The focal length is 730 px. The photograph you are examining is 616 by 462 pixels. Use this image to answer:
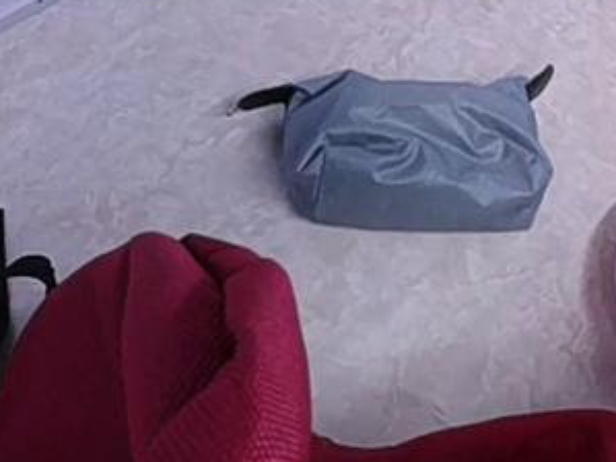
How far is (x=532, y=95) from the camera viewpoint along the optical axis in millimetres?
533

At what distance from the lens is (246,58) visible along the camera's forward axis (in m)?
0.572

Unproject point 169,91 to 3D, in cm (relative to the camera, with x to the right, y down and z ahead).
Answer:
(-10.6, -10.7, 54.8)

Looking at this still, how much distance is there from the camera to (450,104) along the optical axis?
0.462 meters

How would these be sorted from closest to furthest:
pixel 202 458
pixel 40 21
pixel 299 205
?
pixel 202 458, pixel 299 205, pixel 40 21

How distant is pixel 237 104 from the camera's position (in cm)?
50.8

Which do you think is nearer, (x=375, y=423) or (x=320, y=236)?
(x=375, y=423)

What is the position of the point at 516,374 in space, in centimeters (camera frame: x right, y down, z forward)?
(13.1, 9.0, 44.1)

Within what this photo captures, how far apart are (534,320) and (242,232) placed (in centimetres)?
20.3

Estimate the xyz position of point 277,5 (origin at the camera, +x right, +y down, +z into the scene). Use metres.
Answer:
(-0.026, -0.195, 0.609)

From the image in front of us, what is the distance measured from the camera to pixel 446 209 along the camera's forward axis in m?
0.464

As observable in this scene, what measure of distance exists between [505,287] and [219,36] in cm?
30.6

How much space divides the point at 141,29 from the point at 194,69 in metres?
0.067

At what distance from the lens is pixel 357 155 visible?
0.448 m

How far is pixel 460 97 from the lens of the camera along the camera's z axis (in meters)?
0.466

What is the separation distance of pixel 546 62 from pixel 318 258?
0.933 feet

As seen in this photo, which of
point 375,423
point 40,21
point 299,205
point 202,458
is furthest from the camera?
point 40,21

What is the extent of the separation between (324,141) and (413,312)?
0.400 feet

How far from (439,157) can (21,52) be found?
35.5 cm

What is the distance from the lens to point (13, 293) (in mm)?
434

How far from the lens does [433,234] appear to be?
49.3cm

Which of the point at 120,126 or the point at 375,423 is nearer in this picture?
the point at 375,423
